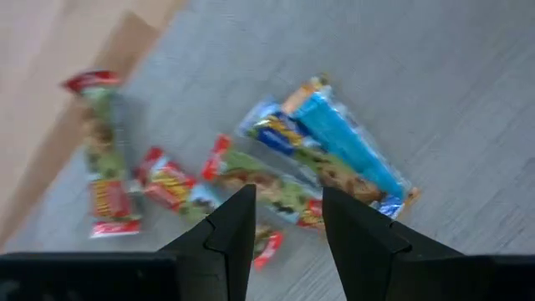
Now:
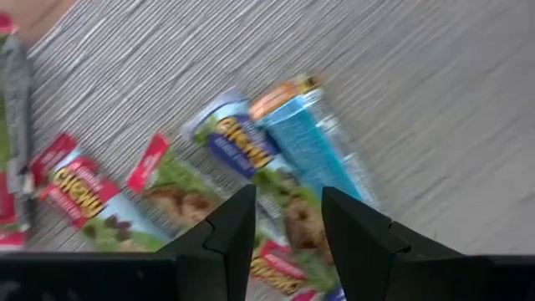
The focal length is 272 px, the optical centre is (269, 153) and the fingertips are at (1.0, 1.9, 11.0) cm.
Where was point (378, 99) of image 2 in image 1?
[371, 85]
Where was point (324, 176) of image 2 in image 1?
[343, 145]
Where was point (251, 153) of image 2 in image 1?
[288, 137]
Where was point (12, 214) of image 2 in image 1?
[126, 209]
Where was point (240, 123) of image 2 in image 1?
[277, 118]
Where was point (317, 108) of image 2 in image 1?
[329, 99]
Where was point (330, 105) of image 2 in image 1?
[338, 96]
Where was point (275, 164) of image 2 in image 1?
[307, 142]
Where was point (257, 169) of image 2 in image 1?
[295, 147]
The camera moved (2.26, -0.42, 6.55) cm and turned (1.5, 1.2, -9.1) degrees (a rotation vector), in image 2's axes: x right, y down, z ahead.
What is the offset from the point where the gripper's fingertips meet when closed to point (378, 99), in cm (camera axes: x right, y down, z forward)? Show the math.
In image 1: (371, 85)
Lens distortion: small
Corrected for the turn = (371, 85) rotated by (-1.5, -1.2, 9.1) degrees = (373, 109)
Parallax in y = 109 - 99 = 10 px
Pixels from centre = 109 - 153 = -44 px
Depth = (focal length · move down - pixels from centre · move ahead) / parallax = (272 · (-0.42) - (-44) · 6.55) / 10 = (-114.24 - (-288.2)) / 10 = 173.96 / 10 = 17.4 cm
Right of the camera = (x - centre x) · depth / focal length = (378 - 269) · 17.4 / 272 = 7.0 cm
Down from the camera = (y - centre y) · depth / focal length = (99 - 153) · 17.4 / 272 = -3.5 cm
From the fingertips = (right, down, depth) - fingertips = (7.0, -3.5, 17.4) - (1.0, 1.9, 11.0) = (6.0, -5.4, 6.4) cm
Between the fingers? no
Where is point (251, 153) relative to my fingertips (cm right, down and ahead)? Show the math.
In image 1: (288, 137)
Lens distortion: small
Corrected for the turn = (288, 137) rotated by (-1.5, -1.2, 9.1) degrees = (284, 147)
Parallax in x = 284 - 251 = 33 px
Pixels from centre = 284 - 269 = 15 px
Depth = (focal length · move right - pixels from centre · move ahead) / parallax = (272 · 2.26 - 15 · 6.55) / 33 = (614.72 - 98.25) / 33 = 516.47 / 33 = 15.7 cm
Right of the camera = (x - centre x) · depth / focal length = (251 - 269) · 15.7 / 272 = -1.0 cm
Down from the camera = (y - centre y) · depth / focal length = (153 - 153) · 15.7 / 272 = 0.0 cm
From the fingertips = (right, down, depth) - fingertips = (-1.0, 0.0, 15.7) - (1.0, 1.9, 11.0) = (-2.0, -1.9, 4.7) cm
Between the fingers? no
